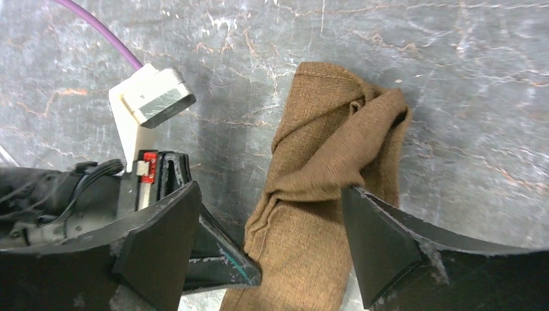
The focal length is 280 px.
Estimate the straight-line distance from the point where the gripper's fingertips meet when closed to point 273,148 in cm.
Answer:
6.8

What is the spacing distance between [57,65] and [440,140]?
0.47 metres

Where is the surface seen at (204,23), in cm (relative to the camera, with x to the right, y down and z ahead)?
(-6.5, -12.6, 26.4)

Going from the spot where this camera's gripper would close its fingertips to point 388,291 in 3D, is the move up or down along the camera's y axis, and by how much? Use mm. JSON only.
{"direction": "down", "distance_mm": 27}

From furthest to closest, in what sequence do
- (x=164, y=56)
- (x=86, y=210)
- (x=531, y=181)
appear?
(x=164, y=56), (x=86, y=210), (x=531, y=181)

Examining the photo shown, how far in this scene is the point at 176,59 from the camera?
28.1cm

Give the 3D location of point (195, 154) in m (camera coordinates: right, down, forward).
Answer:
(-0.075, -0.002, 0.271)

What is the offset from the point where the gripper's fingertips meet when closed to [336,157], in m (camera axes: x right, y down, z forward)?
(0.040, -0.016, 0.020)

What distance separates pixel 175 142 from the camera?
0.929 ft

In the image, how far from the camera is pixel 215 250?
0.699ft

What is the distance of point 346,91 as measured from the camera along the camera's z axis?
19.0 cm

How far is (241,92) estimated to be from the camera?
0.808ft

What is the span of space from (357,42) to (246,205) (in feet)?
0.52

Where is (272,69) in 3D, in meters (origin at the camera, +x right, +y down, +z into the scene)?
(0.000, -0.072, 0.232)

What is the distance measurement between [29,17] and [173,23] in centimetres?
30.9

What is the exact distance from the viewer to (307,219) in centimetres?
20.2

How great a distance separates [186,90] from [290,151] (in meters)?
0.08

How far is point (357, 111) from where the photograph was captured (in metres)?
0.19

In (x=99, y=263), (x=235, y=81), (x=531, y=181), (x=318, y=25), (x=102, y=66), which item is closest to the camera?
(x=99, y=263)

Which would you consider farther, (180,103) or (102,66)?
(102,66)

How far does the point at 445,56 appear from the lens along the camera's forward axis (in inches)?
6.89

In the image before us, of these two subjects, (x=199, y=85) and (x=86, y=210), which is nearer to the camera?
(x=86, y=210)

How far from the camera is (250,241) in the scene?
22.5cm

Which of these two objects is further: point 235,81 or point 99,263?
point 235,81

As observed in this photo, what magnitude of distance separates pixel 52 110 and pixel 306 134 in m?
0.40

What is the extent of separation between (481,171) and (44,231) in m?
0.27

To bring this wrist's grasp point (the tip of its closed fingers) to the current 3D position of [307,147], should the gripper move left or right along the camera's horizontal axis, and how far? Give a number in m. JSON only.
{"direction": "right", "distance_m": 0.026}
